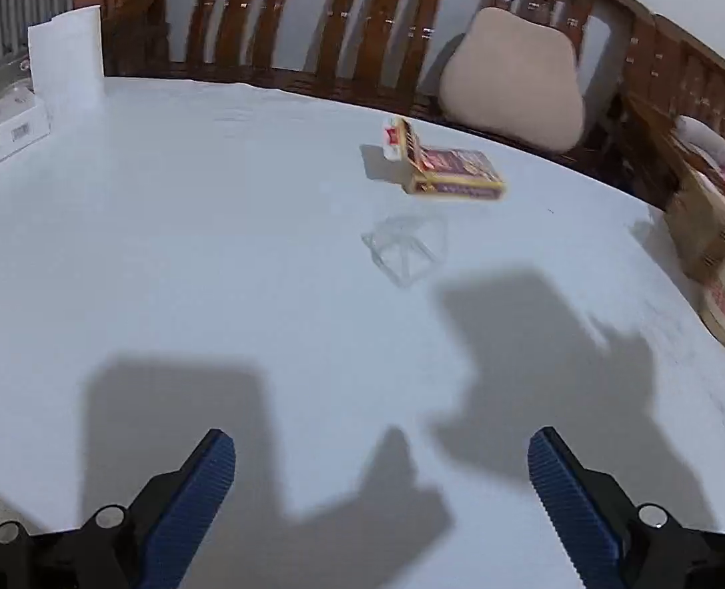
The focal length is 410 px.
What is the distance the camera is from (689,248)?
33.8cm

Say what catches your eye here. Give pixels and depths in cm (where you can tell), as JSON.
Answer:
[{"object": "white roll", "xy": [66, 50]}, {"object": "cushion", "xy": [511, 80], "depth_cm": 93.7}, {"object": "clear plastic wrapper", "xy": [405, 247]}, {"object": "white table", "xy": [185, 273], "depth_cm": 23.6}, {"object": "wooden bench", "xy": [385, 7], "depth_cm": 100.2}]

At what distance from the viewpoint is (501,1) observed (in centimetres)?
96.3

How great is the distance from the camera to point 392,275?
0.261 m

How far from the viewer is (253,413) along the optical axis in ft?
0.608

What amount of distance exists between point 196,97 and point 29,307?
0.323 metres

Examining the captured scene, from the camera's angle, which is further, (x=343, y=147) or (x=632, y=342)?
(x=343, y=147)

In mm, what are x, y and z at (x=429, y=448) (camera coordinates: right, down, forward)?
(32, 74, 186)

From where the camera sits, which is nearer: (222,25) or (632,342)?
(632,342)

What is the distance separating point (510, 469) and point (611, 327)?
0.500ft

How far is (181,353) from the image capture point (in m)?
0.200

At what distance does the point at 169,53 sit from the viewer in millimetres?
1173

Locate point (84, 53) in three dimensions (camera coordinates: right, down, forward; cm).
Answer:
(-32.5, -28.7, 33.2)

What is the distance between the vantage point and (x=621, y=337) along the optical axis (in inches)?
10.16

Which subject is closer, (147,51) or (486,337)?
(486,337)

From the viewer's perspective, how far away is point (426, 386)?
8.25 inches

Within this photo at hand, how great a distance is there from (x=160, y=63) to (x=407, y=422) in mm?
1512

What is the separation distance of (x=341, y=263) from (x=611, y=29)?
1368 mm
